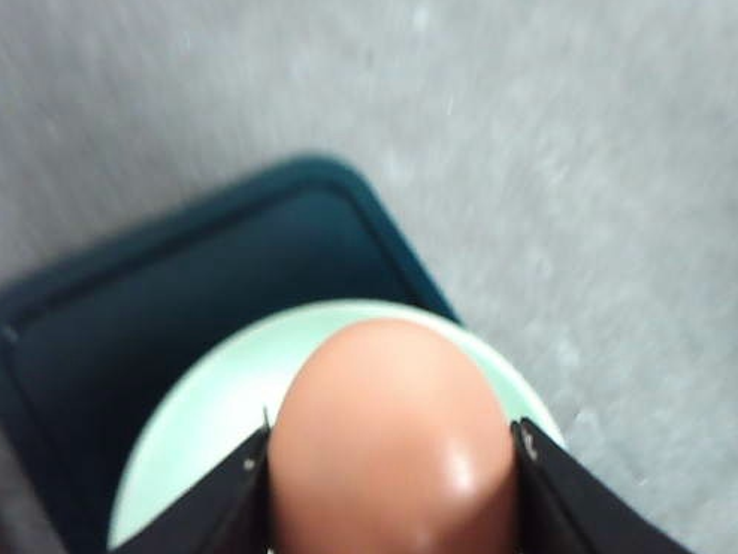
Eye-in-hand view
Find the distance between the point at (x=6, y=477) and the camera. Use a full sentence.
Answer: From the lens, the point at (x=6, y=477) is about 23.8 cm away.
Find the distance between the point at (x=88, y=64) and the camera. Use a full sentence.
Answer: From the lens, the point at (x=88, y=64) is about 29.8 cm away.
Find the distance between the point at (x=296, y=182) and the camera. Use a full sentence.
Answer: From the lens, the point at (x=296, y=182) is about 28.9 cm away.
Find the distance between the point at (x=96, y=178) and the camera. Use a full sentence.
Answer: From the lens, the point at (x=96, y=178) is about 28.1 cm away.
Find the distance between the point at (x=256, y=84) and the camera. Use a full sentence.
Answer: From the lens, the point at (x=256, y=84) is about 31.0 cm away.
